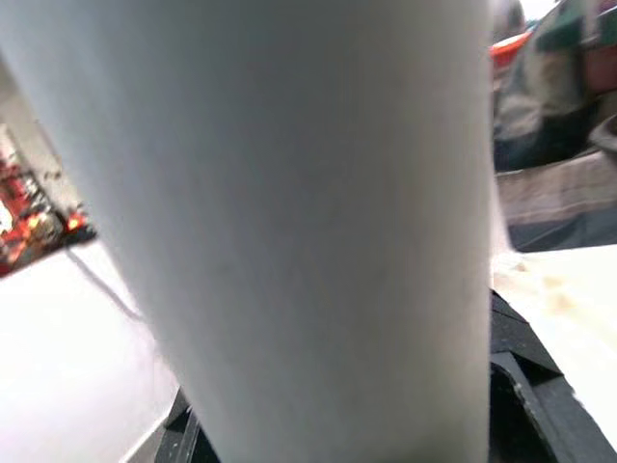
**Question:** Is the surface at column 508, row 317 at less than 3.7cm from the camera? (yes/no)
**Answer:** no

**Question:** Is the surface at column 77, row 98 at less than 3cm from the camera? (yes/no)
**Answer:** no

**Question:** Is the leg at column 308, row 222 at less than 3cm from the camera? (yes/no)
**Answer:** no

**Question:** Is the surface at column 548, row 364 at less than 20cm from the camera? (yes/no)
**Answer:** yes

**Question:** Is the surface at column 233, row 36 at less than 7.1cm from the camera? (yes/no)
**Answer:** yes

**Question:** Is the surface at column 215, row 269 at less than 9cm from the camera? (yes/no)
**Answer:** yes

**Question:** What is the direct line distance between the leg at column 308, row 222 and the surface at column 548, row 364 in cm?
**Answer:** 5.1cm

